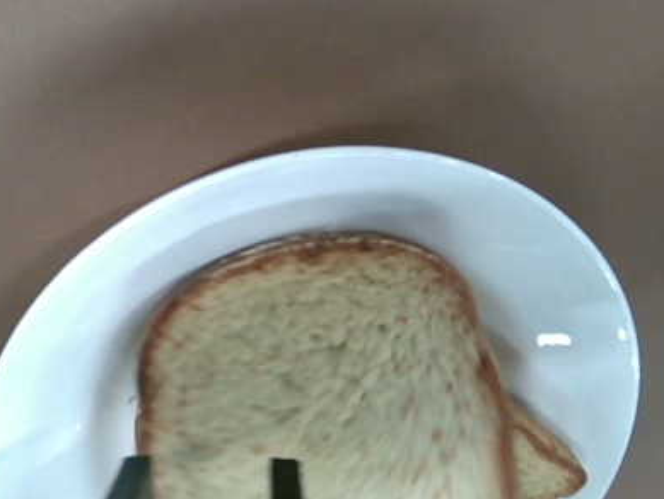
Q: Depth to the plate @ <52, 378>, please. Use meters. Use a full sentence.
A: Looking through the camera, the plate @ <52, 378> is about 0.191 meters away.
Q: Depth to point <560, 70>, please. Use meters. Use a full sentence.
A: Looking through the camera, point <560, 70> is about 0.223 meters away.
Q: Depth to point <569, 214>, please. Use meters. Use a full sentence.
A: Looking through the camera, point <569, 214> is about 0.248 meters away.
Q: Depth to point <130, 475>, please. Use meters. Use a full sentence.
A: Looking through the camera, point <130, 475> is about 0.143 meters away.
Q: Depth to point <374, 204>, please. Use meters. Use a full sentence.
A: Looking through the camera, point <374, 204> is about 0.193 meters away.
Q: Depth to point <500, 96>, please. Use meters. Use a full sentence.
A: Looking through the camera, point <500, 96> is about 0.222 meters away.
